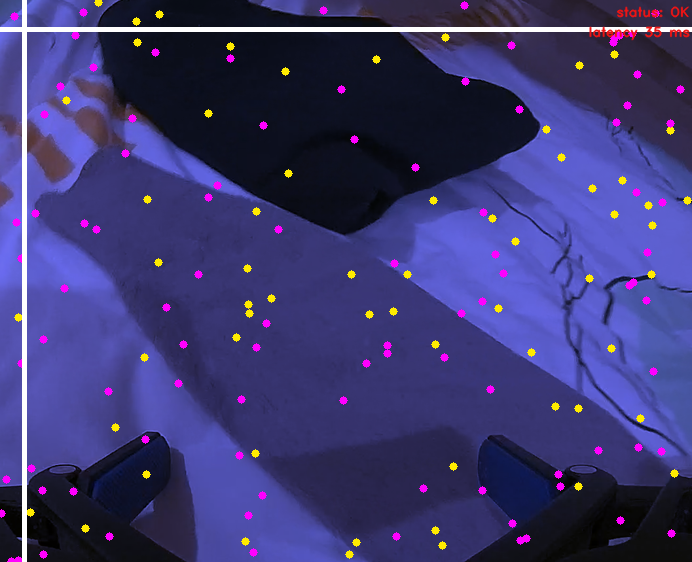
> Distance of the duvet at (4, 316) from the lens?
Its depth is about 135 mm.
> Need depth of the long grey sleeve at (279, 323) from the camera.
It's 168 mm away.
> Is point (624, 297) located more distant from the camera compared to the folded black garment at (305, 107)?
Yes.
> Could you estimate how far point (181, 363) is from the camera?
Maybe 148 mm.
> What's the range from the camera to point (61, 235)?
That's 168 mm.
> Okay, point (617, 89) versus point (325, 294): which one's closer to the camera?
Point (325, 294) sits closer.
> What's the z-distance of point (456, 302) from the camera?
Roughly 220 mm.
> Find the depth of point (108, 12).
It's roughly 259 mm from the lens.
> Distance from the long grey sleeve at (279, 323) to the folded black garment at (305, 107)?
Roughly 118 mm.
